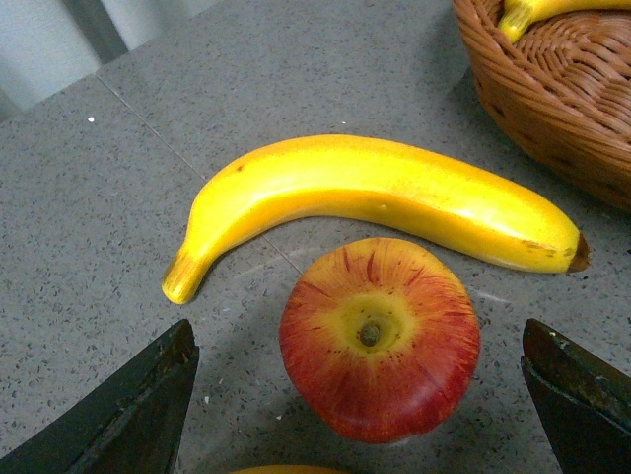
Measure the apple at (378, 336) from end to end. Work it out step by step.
True span: about 6.3 cm
Endpoints: (309, 267), (453, 411)
Apparent span = sqrt((453 - 309)^2 + (411 - 267)^2) = 204 px
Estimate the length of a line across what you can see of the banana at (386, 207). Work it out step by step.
True span: about 16.1 cm
Endpoints: (188, 224), (538, 195)
Apparent span = sqrt((538 - 188)^2 + (224 - 195)^2) = 351 px
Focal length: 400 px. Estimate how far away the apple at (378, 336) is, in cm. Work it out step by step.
Depth = focal length * true span / apparent span = 400 * 6.3 / 204 = 12.4 cm
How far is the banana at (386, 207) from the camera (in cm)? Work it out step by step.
Depth = focal length * true span / apparent span = 400 * 16.1 / 351 = 18.3 cm
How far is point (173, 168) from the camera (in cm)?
24.5
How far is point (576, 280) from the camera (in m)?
0.184
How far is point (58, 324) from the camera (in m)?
0.197
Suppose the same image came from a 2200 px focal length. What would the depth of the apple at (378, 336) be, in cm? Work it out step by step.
Depth = focal length * true span / apparent span = 2200 * 6.3 / 204 = 67.9 cm
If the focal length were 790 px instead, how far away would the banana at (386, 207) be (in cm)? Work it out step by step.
Depth = focal length * true span / apparent span = 790 * 16.1 / 351 = 36.2 cm
